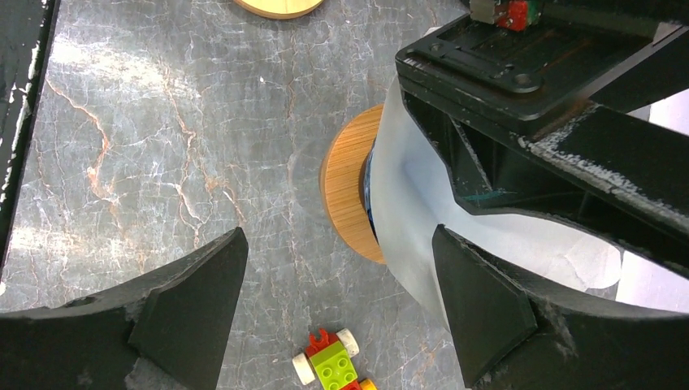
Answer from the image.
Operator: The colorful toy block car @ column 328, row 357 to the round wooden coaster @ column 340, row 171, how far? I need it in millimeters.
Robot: About 194mm.
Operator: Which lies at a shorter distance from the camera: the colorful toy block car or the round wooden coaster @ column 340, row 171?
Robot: The round wooden coaster.
